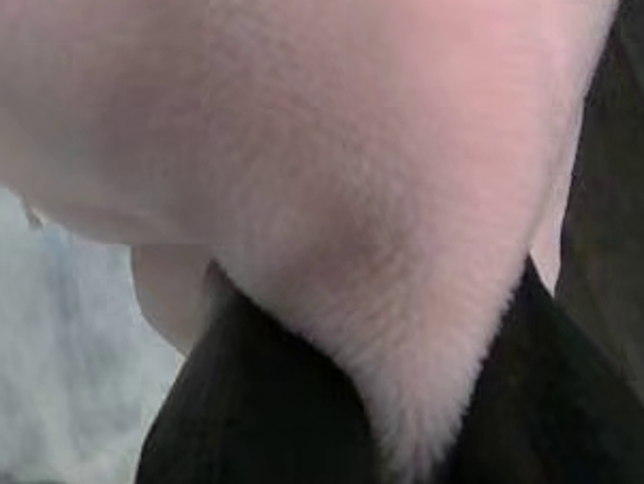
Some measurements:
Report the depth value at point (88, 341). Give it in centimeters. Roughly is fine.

roughly 64cm

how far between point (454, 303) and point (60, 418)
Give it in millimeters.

roughly 627mm

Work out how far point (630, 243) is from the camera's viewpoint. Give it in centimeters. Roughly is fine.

roughly 39cm

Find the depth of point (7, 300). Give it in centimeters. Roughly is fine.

roughly 62cm

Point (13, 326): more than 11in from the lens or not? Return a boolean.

true

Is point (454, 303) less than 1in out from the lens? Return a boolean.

false

